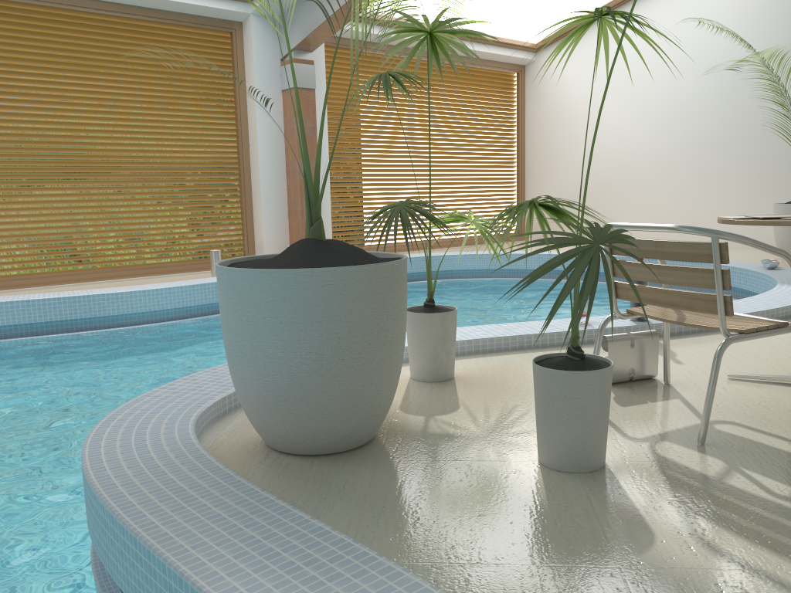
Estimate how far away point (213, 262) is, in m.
7.386
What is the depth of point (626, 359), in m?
3.043
